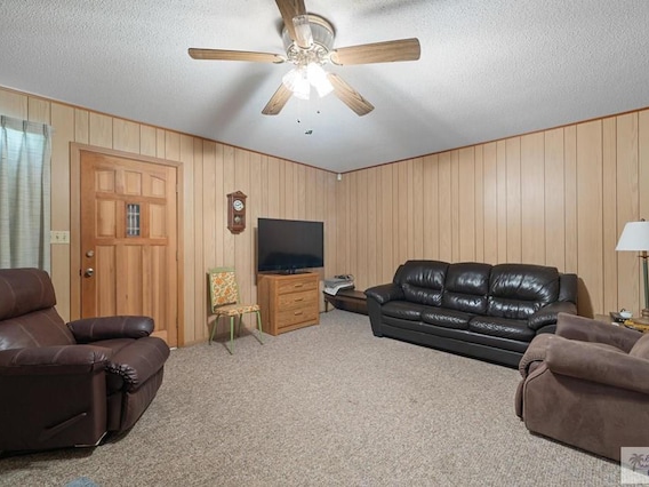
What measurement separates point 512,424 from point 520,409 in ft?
0.39

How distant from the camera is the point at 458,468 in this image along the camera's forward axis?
5.09 ft

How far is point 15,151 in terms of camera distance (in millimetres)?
2649

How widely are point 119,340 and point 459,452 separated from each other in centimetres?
246

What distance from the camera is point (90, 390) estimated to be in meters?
1.72

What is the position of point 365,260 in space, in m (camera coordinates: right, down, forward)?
(0.73, 0.29, 5.18)

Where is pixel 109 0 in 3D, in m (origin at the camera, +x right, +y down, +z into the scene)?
(-1.16, -1.31, 1.67)

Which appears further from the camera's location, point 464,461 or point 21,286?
point 21,286

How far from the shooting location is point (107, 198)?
125 inches

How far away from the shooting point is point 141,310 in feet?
11.0

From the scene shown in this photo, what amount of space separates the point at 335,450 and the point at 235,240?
3025mm

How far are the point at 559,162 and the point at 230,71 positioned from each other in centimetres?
355

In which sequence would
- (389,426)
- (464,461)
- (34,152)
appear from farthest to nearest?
1. (34,152)
2. (389,426)
3. (464,461)

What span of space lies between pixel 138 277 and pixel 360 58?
123 inches

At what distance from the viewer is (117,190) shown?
322cm

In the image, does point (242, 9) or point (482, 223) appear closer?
point (242, 9)

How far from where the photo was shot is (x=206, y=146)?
384cm

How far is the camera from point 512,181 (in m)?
3.59

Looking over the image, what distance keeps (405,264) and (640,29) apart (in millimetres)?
3172

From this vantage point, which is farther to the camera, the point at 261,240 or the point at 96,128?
the point at 261,240

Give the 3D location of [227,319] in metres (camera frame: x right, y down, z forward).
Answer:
(-1.29, 1.03, 4.10)

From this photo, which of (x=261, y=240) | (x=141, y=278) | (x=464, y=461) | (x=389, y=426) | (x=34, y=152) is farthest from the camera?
(x=261, y=240)

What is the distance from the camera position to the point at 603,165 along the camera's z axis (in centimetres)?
297
